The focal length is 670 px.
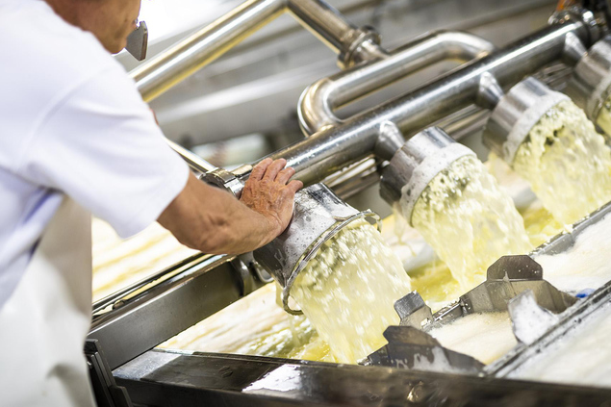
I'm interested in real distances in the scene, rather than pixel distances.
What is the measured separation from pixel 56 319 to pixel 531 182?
1190 mm

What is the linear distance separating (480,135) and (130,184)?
4.75 feet

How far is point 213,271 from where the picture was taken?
1.45 metres

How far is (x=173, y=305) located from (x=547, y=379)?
817mm

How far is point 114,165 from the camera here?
833 mm

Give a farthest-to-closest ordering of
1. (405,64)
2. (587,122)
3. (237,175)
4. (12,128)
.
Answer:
(405,64)
(587,122)
(237,175)
(12,128)

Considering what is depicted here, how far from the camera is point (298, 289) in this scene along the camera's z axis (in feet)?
4.18

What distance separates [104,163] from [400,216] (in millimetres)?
879

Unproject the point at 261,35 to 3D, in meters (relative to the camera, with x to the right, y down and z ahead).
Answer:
(-0.32, -1.20, 4.79)

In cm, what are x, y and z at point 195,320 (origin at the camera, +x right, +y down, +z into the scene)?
(-24, 25, 145)

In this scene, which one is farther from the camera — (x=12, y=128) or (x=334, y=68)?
(x=334, y=68)

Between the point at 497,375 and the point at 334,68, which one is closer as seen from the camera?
the point at 497,375

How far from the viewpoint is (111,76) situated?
83 centimetres

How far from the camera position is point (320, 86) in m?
1.79

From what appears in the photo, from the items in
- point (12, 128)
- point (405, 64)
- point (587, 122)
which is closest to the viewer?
point (12, 128)

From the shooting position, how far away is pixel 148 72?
199cm

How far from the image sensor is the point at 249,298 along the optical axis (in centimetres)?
192

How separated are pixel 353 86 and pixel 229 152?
366cm

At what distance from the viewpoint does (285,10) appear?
2138mm

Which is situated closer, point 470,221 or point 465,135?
point 470,221

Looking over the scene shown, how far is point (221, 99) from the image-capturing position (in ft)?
17.6

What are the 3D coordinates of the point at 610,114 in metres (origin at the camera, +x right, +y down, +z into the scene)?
(0.84, -0.25, 1.82)

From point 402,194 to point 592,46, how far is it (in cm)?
81
